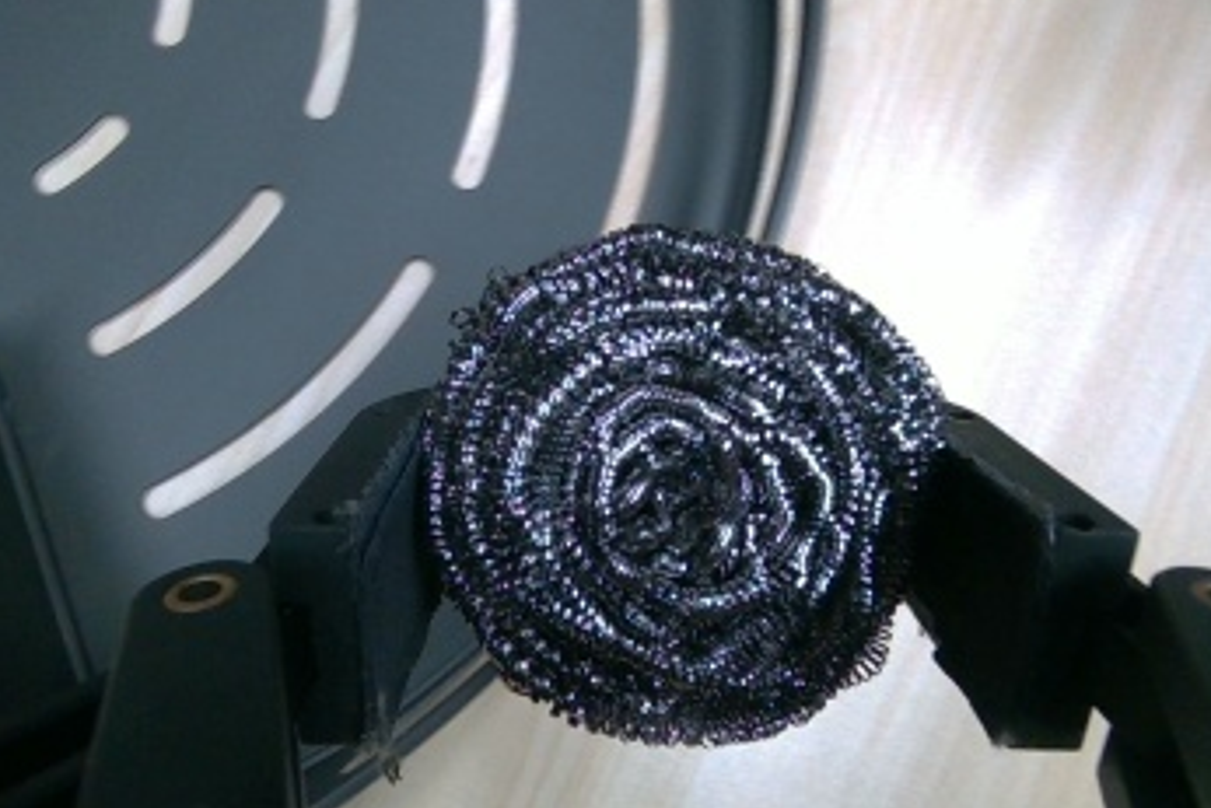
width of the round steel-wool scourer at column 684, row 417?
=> 2.1 inches
